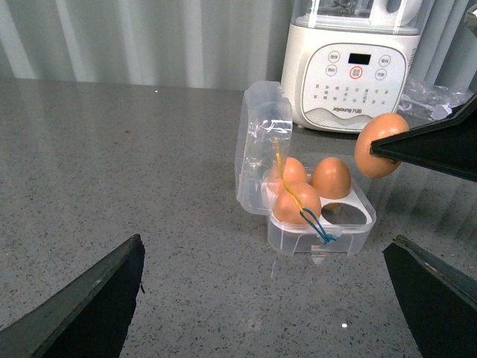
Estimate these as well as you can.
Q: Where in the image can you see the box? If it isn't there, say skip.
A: <320, 242>
